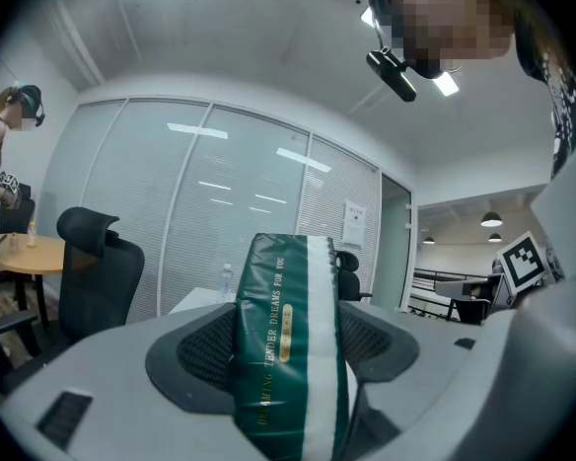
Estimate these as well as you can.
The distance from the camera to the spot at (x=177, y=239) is 40.3 inches.
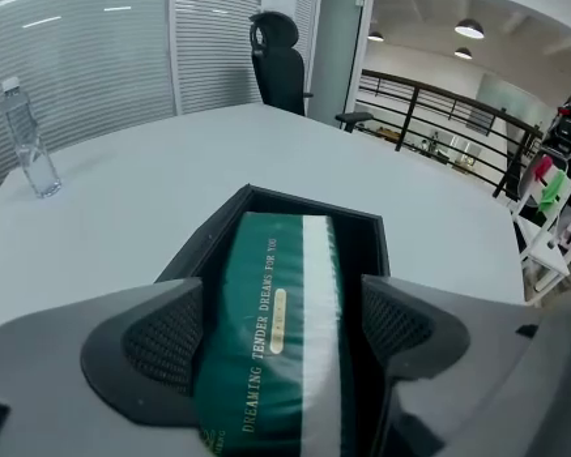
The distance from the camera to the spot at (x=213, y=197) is 11.7 inches.
